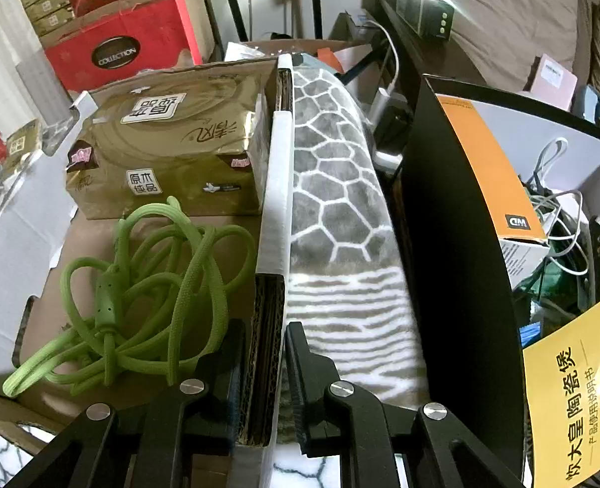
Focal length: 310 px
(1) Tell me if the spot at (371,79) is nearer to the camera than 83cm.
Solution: Yes.
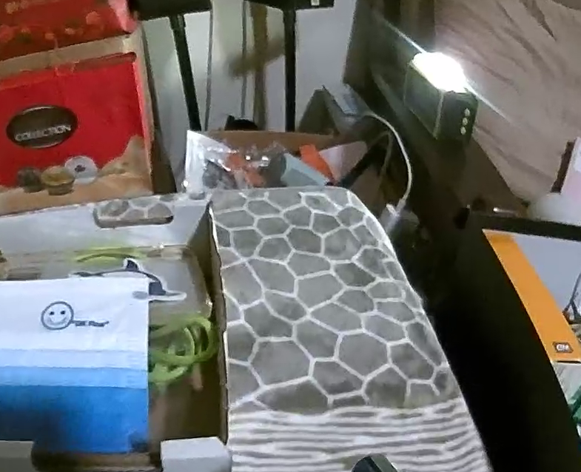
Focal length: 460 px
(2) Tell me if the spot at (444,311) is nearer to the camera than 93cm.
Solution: Yes.
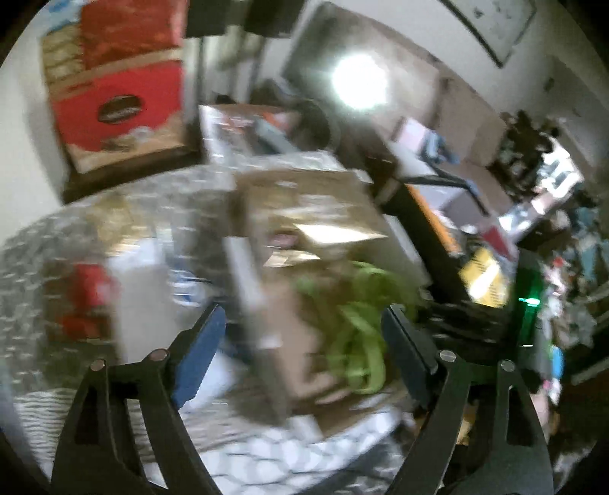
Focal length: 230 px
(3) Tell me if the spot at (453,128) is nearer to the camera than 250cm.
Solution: Yes.
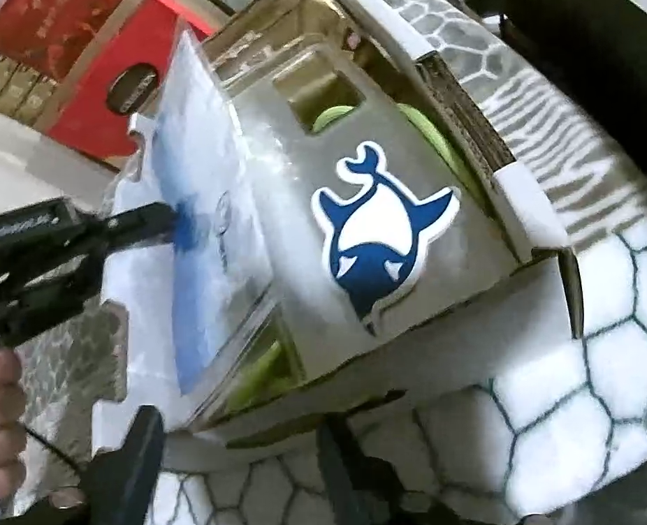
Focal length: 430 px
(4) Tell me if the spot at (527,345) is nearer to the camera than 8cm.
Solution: No.
